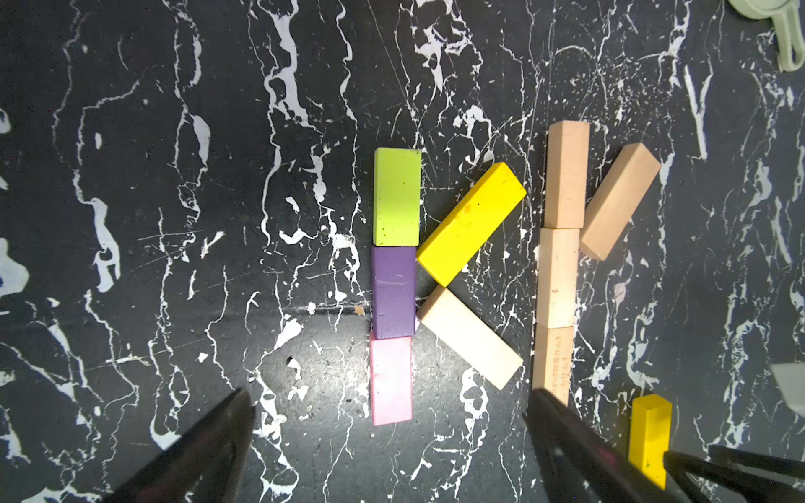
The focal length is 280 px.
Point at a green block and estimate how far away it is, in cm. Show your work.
Pixel: (398, 163)
Endpoints: (373, 196), (419, 197)
Size in the image = sqrt((419 - 373)^2 + (197 - 196)^2) = 46 px
True size: about 3.1 cm
Distance = focal length * true size / size in the image = 280 * 3.1 / 46 = 18.9 cm
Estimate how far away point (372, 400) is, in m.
0.202
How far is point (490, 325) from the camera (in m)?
0.230
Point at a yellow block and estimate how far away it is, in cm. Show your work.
Pixel: (462, 233)
Endpoints: (428, 272), (513, 174)
Size in the image = sqrt((513 - 428)^2 + (272 - 174)^2) = 130 px
True size: about 9.1 cm
Distance = focal length * true size / size in the image = 280 * 9.1 / 130 = 19.6 cm
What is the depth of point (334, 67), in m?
0.185
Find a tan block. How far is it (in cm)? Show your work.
Pixel: (635, 168)
Endpoints: (585, 252), (646, 148)
Size in the image = sqrt((646 - 585)^2 + (252 - 148)^2) = 121 px
True size: about 9.1 cm
Distance = focal length * true size / size in the image = 280 * 9.1 / 121 = 21.1 cm
